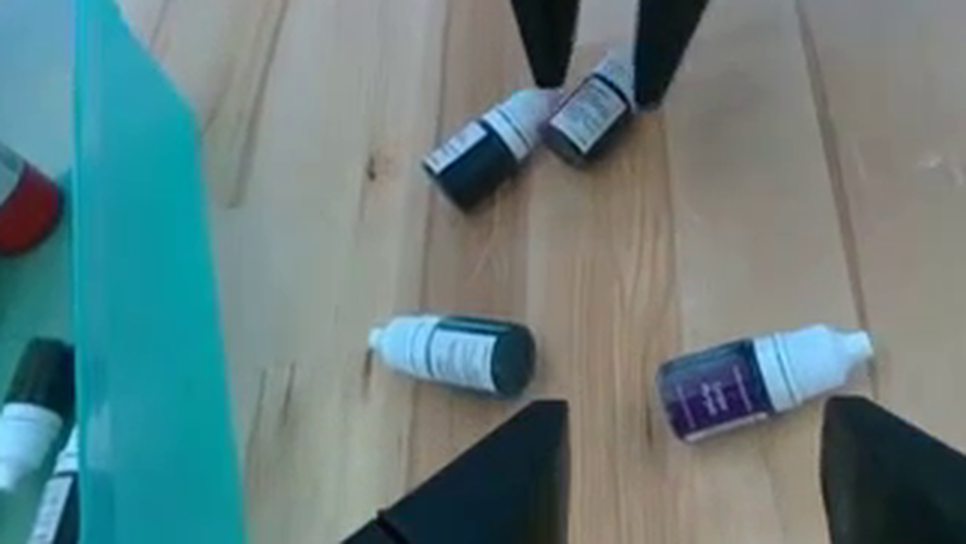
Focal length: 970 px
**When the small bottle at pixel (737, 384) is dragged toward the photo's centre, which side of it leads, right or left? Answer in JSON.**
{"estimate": "left"}

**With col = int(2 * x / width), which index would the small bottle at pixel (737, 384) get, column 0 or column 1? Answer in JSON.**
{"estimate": "column 1"}

